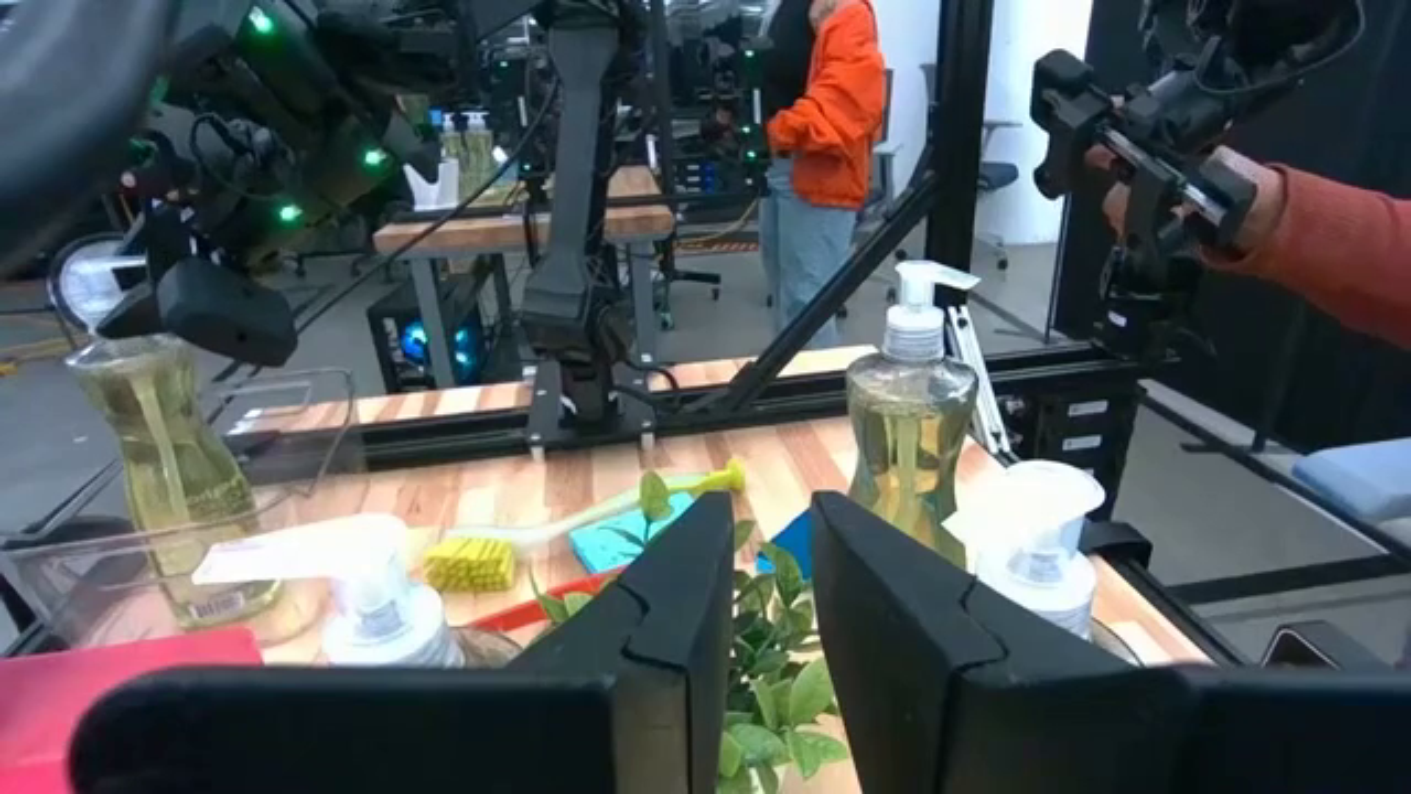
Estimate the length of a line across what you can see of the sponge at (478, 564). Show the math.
True size: about 6.7 cm
Opposite edges: (424, 564), (512, 564)
Size in pixels = 512 - 424 = 88 px
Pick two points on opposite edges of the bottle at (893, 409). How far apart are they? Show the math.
True size: about 5.9 cm
Opposite edges: (849, 407), (970, 415)
Size in pixels = sqrt((970 - 849)^2 + (415 - 407)^2) = 121 px
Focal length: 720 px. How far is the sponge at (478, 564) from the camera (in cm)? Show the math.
Depth = focal length * true size / size in pixels = 720 * 6.7 / 88 = 54.8 cm
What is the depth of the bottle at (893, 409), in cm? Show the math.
Depth = focal length * true size / size in pixels = 720 * 5.9 / 121 = 35.1 cm
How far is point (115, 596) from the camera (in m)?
0.465
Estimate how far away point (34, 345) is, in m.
3.750
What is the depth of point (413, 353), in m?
2.461
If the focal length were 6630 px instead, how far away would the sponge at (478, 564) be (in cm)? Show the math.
Depth = focal length * true size / size in pixels = 6630 * 6.7 / 88 = 504.8 cm
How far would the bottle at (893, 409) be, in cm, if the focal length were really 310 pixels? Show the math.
Depth = focal length * true size / size in pixels = 310 * 5.9 / 121 = 15.1 cm
